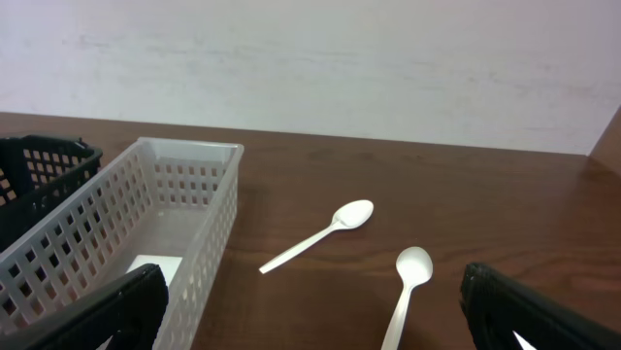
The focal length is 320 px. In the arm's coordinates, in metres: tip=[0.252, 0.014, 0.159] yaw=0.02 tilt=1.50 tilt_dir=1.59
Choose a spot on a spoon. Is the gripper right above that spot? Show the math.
Spoon: pixel (350, 217)
Going straight down, the gripper lands: below the image
Gap right in the image ~ 0.058 m
Gap up in the image ~ 0.252 m
Image right, in the arm's axes = (cos(yaw), sin(yaw)) = (cos(0.02), sin(0.02)) = (1.000, 0.020)
Image up, in the arm's axes = (-sin(yaw), cos(yaw)) = (-0.020, 1.000)
Move = gap right * image right + gap up * image up = 0.058 * (1.000, 0.020) + 0.252 * (-0.020, 1.000) = (0.053, 0.253) m
New position = tip + move = (0.252, 0.014) + (0.053, 0.253) = (0.305, 0.267) m
Distance to move = sqrt(0.053**2 + 0.253**2) = 0.258 m
Lined up (within 0.02 m)? 0.258 >= 0.02, so no
